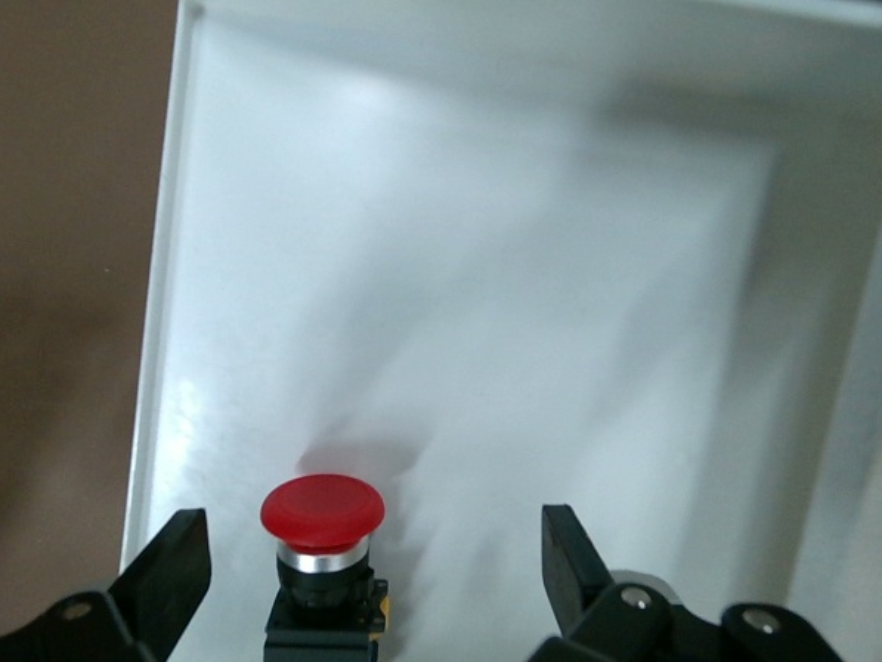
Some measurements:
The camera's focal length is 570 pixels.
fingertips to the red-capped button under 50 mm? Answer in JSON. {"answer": true}
